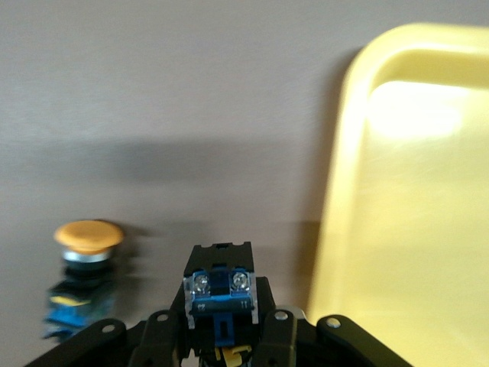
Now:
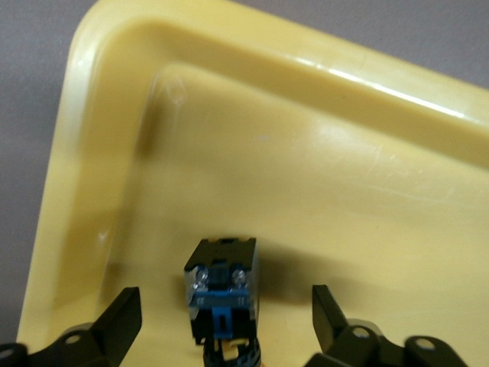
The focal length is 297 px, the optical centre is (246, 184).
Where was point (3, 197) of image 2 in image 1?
[252, 216]
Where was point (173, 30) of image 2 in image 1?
[414, 57]
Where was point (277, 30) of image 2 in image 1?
out of view
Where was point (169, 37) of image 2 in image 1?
[405, 63]
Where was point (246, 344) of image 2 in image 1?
moved
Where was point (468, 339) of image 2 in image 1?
out of view
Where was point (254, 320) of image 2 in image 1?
moved
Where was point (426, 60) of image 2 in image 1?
out of view
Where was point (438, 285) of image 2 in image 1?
out of view
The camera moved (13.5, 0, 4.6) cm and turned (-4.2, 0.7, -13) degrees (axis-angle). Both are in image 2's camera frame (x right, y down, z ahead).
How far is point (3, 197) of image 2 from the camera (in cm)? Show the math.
Same point in image 1: (252, 216)
Lens distortion: small
Without the rotation = (252, 216) rotated by (4.2, -0.7, 13) degrees = (244, 194)
Shift in x = 244 - 3 = 241 px
Pixels from centre = 244 - 246 = -2 px
Depth = (focal length * move right - pixels from centre * move ahead) / shift = (297 * 13.5 - (-2) * 4.6) / 241 = (4009.5 - (-9.2)) / 241 = 4018.7 / 241 = 16.7 cm
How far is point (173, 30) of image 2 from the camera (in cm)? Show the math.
Same point in image 1: (414, 57)
Lens distortion: small
Without the rotation = (414, 57) rotated by (4.2, -0.7, 13) degrees = (441, 74)
Shift in x = 441 - 173 = 268 px
Pixels from centre = 441 - 246 = 195 px
Depth = (focal length * move right - pixels from centre * move ahead) / shift = (297 * 13.5 - 195 * 4.6) / 268 = (4009.5 - 897) / 268 = 3112.5 / 268 = 11.6 cm
